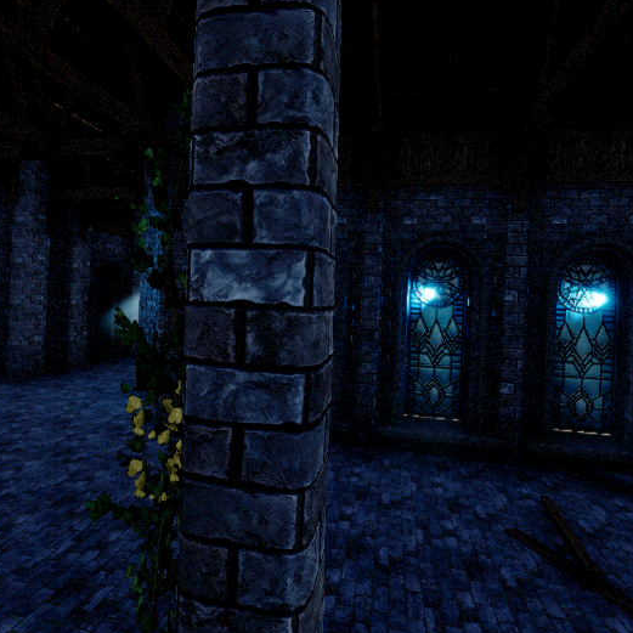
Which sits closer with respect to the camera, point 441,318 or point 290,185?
point 290,185

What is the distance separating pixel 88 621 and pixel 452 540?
449 cm

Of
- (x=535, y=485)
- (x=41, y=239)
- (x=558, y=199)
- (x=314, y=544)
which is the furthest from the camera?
(x=41, y=239)

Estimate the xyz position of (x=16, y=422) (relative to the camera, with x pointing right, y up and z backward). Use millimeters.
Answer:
(-7323, -2548, -9579)

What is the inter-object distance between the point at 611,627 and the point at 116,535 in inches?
233

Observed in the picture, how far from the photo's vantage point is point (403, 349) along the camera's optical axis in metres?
8.65

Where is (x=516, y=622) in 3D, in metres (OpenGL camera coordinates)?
(2.10, -3.19, -4.28)

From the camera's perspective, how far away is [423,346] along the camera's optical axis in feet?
29.6

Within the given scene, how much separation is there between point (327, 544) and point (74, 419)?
7.74 metres

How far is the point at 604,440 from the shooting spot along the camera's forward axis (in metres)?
8.11

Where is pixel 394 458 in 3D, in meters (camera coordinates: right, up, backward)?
(1.64, -2.97, -8.40)

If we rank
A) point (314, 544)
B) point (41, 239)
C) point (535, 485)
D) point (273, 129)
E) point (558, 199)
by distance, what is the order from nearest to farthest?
point (273, 129), point (314, 544), point (535, 485), point (558, 199), point (41, 239)

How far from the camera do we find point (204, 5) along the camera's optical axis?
1.28 metres

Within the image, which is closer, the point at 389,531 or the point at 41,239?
the point at 389,531

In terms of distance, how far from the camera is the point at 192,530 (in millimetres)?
1363

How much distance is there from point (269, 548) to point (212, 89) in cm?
154

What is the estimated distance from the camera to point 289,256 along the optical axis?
1253 mm

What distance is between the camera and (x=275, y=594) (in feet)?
4.30

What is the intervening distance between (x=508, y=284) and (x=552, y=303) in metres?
0.87

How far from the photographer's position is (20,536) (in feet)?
17.4

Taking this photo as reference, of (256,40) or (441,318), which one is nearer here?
(256,40)

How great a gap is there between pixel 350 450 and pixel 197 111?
8.37 m

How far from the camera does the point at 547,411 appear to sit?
7964 millimetres
